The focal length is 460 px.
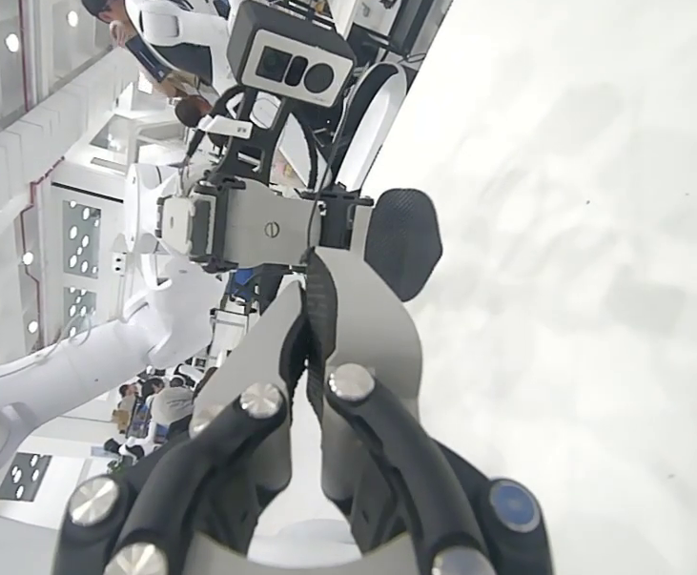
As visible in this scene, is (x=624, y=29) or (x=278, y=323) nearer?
(x=278, y=323)

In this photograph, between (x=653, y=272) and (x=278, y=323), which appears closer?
(x=278, y=323)

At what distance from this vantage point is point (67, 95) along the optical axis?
5.058 meters

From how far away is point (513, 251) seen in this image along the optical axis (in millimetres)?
301

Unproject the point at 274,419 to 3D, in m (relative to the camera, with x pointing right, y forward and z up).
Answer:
(-0.014, 0.081, -0.025)

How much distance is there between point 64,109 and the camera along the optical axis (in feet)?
16.388

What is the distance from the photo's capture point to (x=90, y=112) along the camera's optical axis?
5429 millimetres

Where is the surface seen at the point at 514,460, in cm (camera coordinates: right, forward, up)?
(9.7, 25.7, -10.0)

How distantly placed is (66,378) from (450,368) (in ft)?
1.500

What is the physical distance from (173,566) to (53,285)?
6.972 m

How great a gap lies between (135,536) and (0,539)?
1.486 feet

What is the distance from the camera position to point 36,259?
5.461m

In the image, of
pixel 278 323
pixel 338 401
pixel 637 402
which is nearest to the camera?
pixel 338 401

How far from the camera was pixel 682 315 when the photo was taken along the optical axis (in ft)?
0.645

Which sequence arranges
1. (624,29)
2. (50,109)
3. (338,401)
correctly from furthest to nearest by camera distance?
1. (50,109)
2. (624,29)
3. (338,401)

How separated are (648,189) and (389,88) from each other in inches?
58.99

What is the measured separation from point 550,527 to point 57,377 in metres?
0.530

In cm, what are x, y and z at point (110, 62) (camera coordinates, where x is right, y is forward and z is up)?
(-312.0, 537.6, 297.5)

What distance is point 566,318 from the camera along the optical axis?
0.250m

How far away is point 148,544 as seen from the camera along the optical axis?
2.36 inches

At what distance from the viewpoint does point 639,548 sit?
189 millimetres

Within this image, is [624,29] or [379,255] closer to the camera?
[379,255]

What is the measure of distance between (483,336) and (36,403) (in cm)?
51.7
